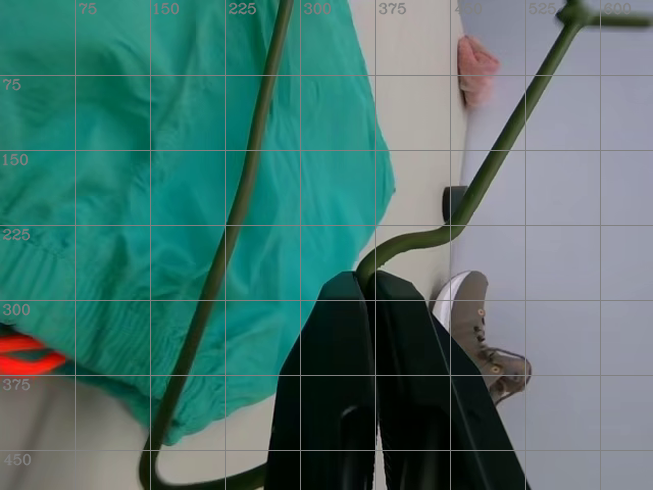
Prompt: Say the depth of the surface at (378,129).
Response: Looks like 37.2 cm.

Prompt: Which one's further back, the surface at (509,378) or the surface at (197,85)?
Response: The more distant is the surface at (509,378).

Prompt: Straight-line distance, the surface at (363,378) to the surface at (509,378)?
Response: Roughly 57.6 cm.

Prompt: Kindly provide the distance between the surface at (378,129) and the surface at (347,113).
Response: Around 6.0 cm.

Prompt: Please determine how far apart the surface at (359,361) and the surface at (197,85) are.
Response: The distance is about 15.0 cm.

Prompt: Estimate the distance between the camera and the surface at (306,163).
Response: About 27.1 cm from the camera.

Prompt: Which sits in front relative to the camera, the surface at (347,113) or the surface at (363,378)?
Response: The surface at (363,378) sits closer.

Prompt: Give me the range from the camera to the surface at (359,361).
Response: It's about 6.3 cm away.

